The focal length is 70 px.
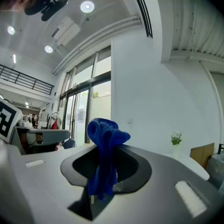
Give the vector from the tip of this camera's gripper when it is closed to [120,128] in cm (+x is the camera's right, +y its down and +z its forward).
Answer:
(16.4, 26.0, 108.3)

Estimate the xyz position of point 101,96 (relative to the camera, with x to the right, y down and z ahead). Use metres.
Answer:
(-0.311, -0.474, 1.958)

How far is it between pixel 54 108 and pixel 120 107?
3592 mm

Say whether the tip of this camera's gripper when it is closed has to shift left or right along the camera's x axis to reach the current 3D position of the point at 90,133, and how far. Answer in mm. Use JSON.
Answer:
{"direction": "left", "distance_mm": 19}

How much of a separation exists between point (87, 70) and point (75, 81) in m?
0.816

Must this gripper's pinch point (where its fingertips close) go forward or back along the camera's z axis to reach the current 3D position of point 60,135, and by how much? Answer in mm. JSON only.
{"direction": "forward", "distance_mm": 26}

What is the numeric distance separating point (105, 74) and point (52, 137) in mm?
2157

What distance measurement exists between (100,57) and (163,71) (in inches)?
101.79

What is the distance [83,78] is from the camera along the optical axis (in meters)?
2.479

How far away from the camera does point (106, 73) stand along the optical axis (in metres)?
1.869

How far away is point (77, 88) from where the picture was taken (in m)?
2.418

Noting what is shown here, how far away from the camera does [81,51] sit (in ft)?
7.603

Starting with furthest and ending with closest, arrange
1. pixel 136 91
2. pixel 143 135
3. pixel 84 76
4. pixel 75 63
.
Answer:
pixel 75 63 > pixel 84 76 > pixel 136 91 > pixel 143 135

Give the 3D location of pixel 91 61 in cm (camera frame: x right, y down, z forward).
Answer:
(-90.5, -236.8, 253.3)

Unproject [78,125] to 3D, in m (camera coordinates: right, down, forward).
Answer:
(-1.119, 0.464, 2.074)

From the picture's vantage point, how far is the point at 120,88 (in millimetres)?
1309

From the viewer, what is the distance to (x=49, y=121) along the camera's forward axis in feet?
6.825

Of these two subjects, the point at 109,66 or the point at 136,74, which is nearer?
the point at 136,74

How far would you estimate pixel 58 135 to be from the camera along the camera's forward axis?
130mm

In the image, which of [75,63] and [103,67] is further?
[75,63]

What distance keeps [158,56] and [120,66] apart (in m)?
0.938

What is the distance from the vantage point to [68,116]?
7.962 ft

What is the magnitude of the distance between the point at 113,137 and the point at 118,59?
200.5cm

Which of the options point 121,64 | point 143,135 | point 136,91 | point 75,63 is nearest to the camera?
point 143,135

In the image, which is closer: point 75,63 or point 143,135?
point 143,135

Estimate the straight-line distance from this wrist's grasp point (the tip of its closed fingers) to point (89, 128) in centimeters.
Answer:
3.1

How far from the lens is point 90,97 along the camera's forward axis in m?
2.070
